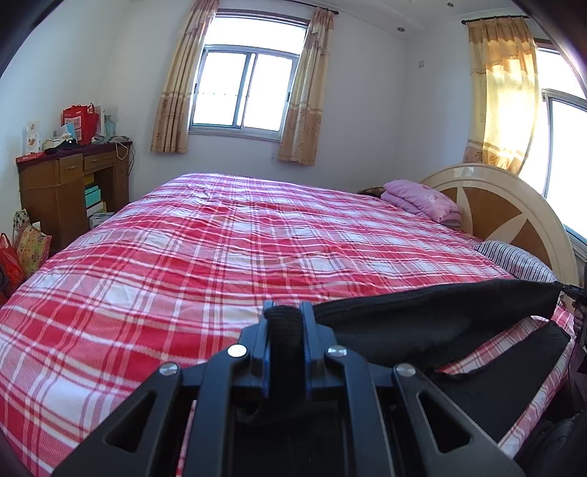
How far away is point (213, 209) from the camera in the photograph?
601mm

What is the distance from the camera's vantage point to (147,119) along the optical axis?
1.626 meters

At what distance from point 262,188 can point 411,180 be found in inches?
63.81

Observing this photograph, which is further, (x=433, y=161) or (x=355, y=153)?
(x=355, y=153)

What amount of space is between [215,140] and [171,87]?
2.438ft

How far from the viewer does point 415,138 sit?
179.1 cm

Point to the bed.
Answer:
(239, 250)

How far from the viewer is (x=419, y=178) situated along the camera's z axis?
1.775 m

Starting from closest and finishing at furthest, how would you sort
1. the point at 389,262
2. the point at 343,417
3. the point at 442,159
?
1. the point at 343,417
2. the point at 389,262
3. the point at 442,159

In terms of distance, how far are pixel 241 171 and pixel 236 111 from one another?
62.7 centimetres

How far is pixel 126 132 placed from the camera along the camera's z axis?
5.299ft

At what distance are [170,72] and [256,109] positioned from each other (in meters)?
0.987

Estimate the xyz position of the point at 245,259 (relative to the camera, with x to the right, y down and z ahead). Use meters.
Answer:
(-0.075, 0.016, 0.411)

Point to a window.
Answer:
(244, 95)

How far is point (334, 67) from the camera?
67.85 inches

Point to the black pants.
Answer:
[422, 323]

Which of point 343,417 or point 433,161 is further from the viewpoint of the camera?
point 433,161

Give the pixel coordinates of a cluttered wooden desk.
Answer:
(70, 195)

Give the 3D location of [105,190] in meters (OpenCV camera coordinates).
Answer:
(-1.639, -0.546, 1.497)

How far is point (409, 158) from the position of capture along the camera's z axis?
190.4 centimetres

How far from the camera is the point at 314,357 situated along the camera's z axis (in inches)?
2.94
